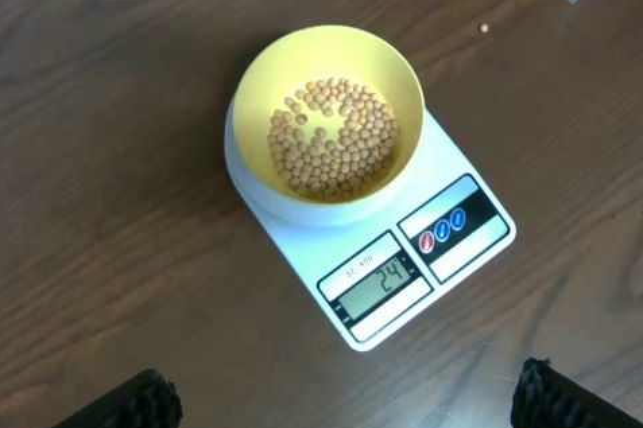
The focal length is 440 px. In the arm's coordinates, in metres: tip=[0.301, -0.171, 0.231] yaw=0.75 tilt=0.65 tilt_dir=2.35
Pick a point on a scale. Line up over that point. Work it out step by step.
Scale: pixel (376, 265)
Where the gripper would land: (349, 347)
Gap right in the image ≈ 0.019 m
Gap up in the image ≈ 0.057 m
Image right, in the arm's axes = (cos(yaw), sin(yaw)) = (cos(0.75), sin(0.75)) = (0.732, 0.682)
Image up, in the arm's axes = (-sin(yaw), cos(yaw)) = (-0.682, 0.732)
Move = gap right · image right + gap up · image up = 0.019 · (0.732, 0.682) + 0.057 · (-0.682, 0.732) = (-0.025, 0.055) m
New position = tip + move = (0.301, -0.171) + (-0.025, 0.055) = (0.276, -0.116) m
Distance to move = √((-0.025)² + 0.055²) = 0.060 m
Already lined up (within 0.02 m)? 0.060 ≥ 0.02, so no
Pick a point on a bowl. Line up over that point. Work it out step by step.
Bowl: pixel (322, 51)
Where the gripper would land: (349, 347)
Gap right in the image ≈ -0.018 m
Gap up in the image ≈ 0.196 m
Image right, in the arm's axes = (cos(yaw), sin(yaw)) = (cos(0.75), sin(0.75)) = (0.732, 0.682)
Image up, in the arm's axes = (-sin(yaw), cos(yaw)) = (-0.682, 0.732)
Move = gap right · image right + gap up · image up = -0.018 · (0.732, 0.682) + 0.196 · (-0.682, 0.732) = (-0.147, 0.131) m
New position = tip + move = (0.301, -0.171) + (-0.147, 0.131) = (0.154, -0.040) m
Distance to move = √((-0.147)² + 0.131²) = 0.197 m
Already lined up (within 0.02 m)? 0.197 ≥ 0.02, so no
